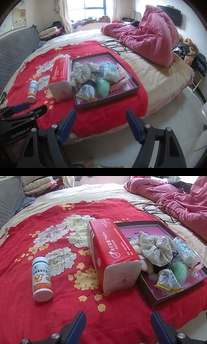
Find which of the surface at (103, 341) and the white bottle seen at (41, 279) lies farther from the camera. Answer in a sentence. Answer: The white bottle seen at (41, 279) is the more distant one.
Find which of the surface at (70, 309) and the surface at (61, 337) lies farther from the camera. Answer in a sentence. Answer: The surface at (70, 309) is the more distant one.
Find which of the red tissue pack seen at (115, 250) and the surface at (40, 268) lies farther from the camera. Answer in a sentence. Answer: The surface at (40, 268) is the more distant one.
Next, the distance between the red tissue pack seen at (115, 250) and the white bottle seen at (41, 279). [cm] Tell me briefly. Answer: Looks like 17.0 cm.
